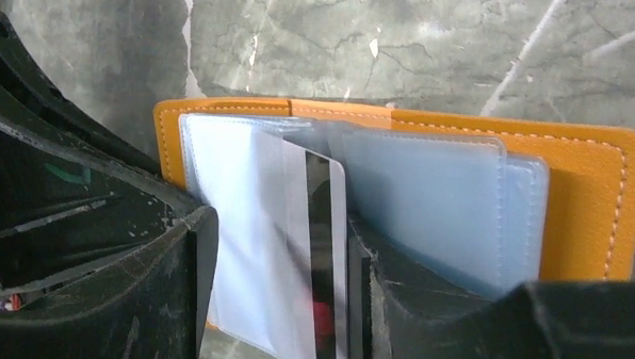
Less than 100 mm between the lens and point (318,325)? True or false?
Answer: false
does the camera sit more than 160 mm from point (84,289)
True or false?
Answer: false
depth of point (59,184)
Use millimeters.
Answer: 165 mm
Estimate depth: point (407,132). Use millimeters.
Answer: 128 mm
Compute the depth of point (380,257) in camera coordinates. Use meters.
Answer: 0.101 m
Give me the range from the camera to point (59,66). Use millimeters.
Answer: 252 mm
